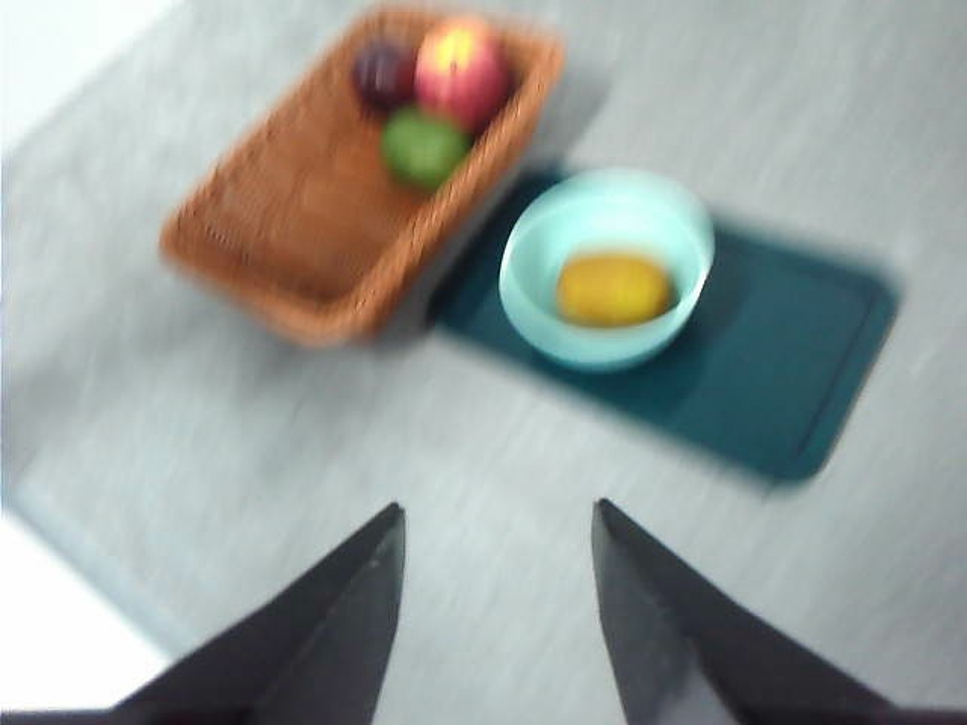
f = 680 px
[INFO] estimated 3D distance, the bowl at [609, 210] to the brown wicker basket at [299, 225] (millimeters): 249
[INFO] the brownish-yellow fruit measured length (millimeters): 69
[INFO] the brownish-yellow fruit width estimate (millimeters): 45
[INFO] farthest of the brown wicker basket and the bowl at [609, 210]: brown wicker basket
